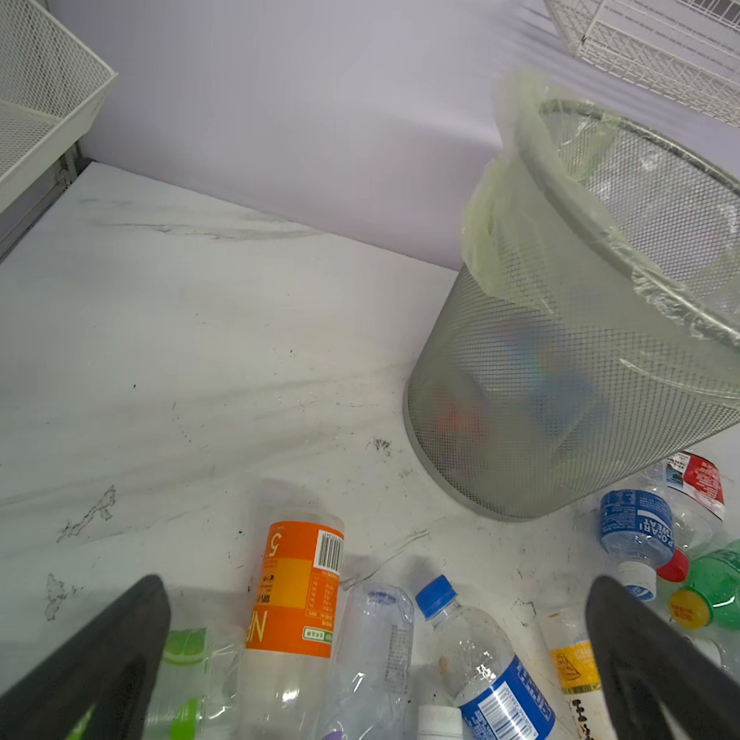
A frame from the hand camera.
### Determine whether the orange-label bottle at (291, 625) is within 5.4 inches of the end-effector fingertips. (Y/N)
N.

